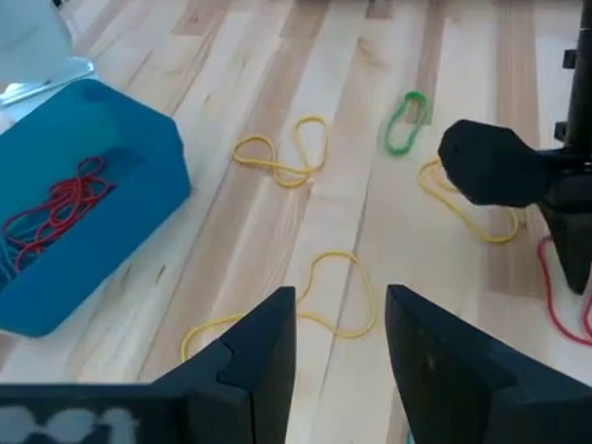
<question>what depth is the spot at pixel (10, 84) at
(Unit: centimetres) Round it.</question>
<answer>46 cm</answer>
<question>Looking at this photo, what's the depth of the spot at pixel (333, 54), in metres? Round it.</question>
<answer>0.46 m</answer>
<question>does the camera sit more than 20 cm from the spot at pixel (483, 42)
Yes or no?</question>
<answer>yes</answer>
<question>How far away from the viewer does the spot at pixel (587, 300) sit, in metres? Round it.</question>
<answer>0.28 m</answer>
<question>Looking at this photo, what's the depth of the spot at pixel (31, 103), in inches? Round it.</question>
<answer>18 in</answer>
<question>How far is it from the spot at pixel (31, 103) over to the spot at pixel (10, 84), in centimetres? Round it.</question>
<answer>5 cm</answer>
